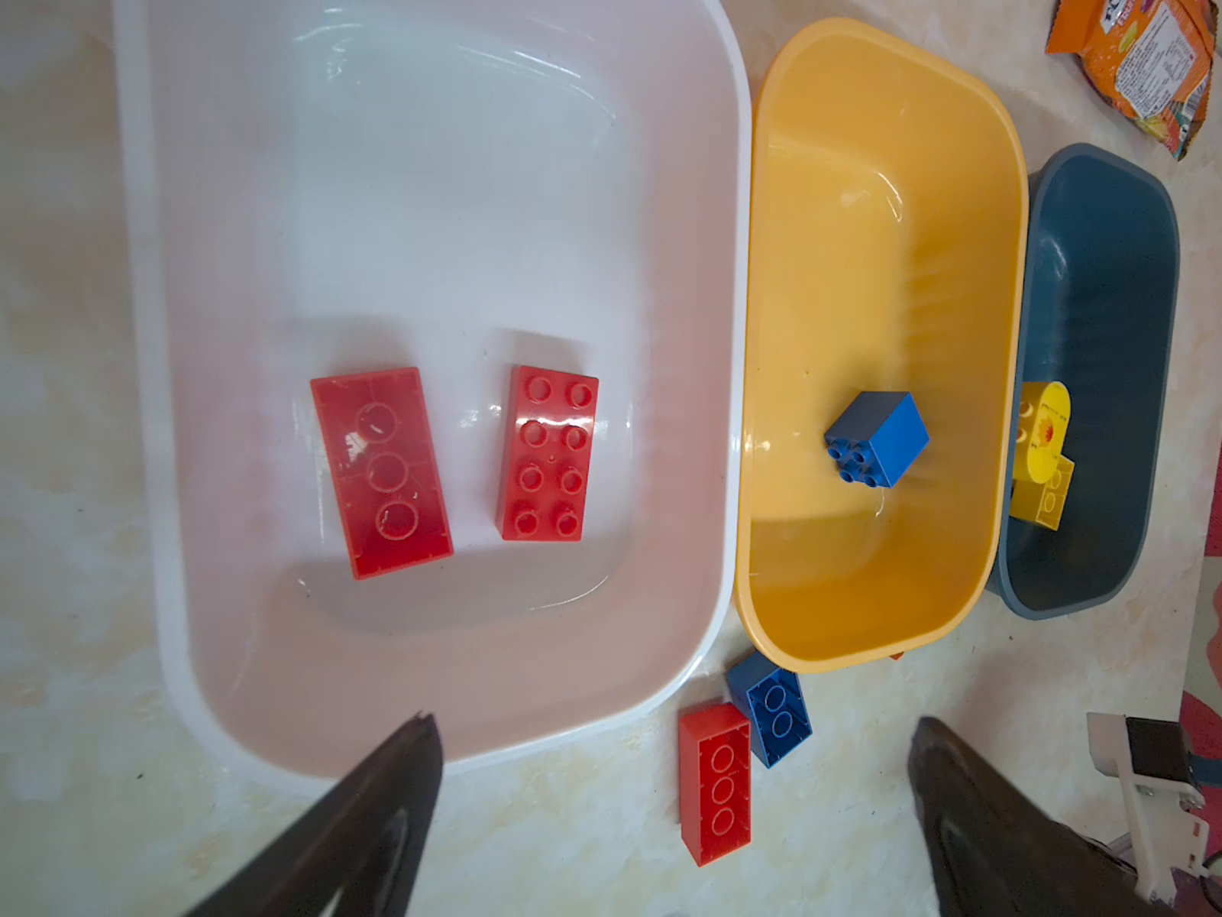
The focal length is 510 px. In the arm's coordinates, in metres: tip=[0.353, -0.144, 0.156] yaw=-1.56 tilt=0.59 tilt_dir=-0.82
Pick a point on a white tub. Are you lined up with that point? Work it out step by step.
White tub: pixel (148, 396)
Where the gripper would land: (522, 549)
Gap right in the picture ≈ -0.094 m
Gap up in the picture ≈ 0.059 m
Picture right, in the arm's axes = (cos(yaw), sin(yaw)) = (cos(-1.56), sin(-1.56)) = (0.011, -1.000)
Picture up, in the arm's axes = (-sin(yaw), cos(yaw)) = (1.000, 0.011)
Move = gap right × picture right + gap up × picture up = -0.094 × (0.011, -1.000) + 0.059 × (1.000, 0.011) = (0.058, 0.095) m
Goal = tip + move = (0.353, -0.144) + (0.058, 0.095) = (0.411, -0.049) m
Distance to move = √(0.058² + 0.095²) = 0.111 m
Lined up (within 0.02 m)? 0.111 ≥ 0.02, so no
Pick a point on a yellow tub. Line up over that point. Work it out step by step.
Yellow tub: pixel (864, 197)
Where the gripper would land: (522, 549)
Gap right in the picture ≈ 0.188 m
Gap up in the picture ≈ 0.165 m
Picture right, in the arm's axes = (cos(yaw), sin(yaw)) = (cos(-1.56), sin(-1.56)) = (0.011, -1.000)
Picture up, in the arm's axes = (-sin(yaw), cos(yaw)) = (1.000, 0.011)
Move = gap right × picture right + gap up × picture up = 0.188 × (0.011, -1.000) + 0.165 × (1.000, 0.011) = (0.167, -0.186) m
Goal = tip + move = (0.353, -0.144) + (0.167, -0.186) = (0.520, -0.330) m
Distance to move = √(0.167² + (-0.186)²) = 0.250 m
Already lined up (within 0.02 m)? 0.250 ≥ 0.02, so no
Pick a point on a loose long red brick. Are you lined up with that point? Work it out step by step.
Loose long red brick: pixel (715, 782)
Where the gripper would land: (522, 549)
Gap right in the picture ≈ 0.089 m
Gap up in the picture ≈ -0.119 m
Picture right, in the arm's axes = (cos(yaw), sin(yaw)) = (cos(-1.56), sin(-1.56)) = (0.011, -1.000)
Picture up, in the arm's axes = (-sin(yaw), cos(yaw)) = (1.000, 0.011)
Move = gap right × picture right + gap up × picture up = 0.089 × (0.011, -1.000) + (-0.119) × (1.000, 0.011) = (-0.118, -0.090) m
Goal = tip + move = (0.353, -0.144) + (-0.118, -0.090) = (0.235, -0.234) m
Distance to move = √((-0.118)² + (-0.090)²) = 0.148 m
Lined up (within 0.02 m)? 0.148 ≥ 0.02, so no
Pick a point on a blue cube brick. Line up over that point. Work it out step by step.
Blue cube brick: pixel (876, 437)
Where the gripper would land: (522, 549)
Gap right in the picture ≈ 0.172 m
Gap up in the picture ≈ 0.042 m
Picture right, in the arm's axes = (cos(yaw), sin(yaw)) = (cos(-1.56), sin(-1.56)) = (0.011, -1.000)
Picture up, in the arm's axes = (-sin(yaw), cos(yaw)) = (1.000, 0.011)
Move = gap right × picture right + gap up × picture up = 0.172 × (0.011, -1.000) + 0.042 × (1.000, 0.011) = (0.044, -0.172) m
Goal = tip + move = (0.353, -0.144) + (0.044, -0.172) = (0.397, -0.316) m
Distance to move = √(0.044² + (-0.172)²) = 0.178 m
Already lined up (within 0.02 m)? 0.178 ≥ 0.02, so no
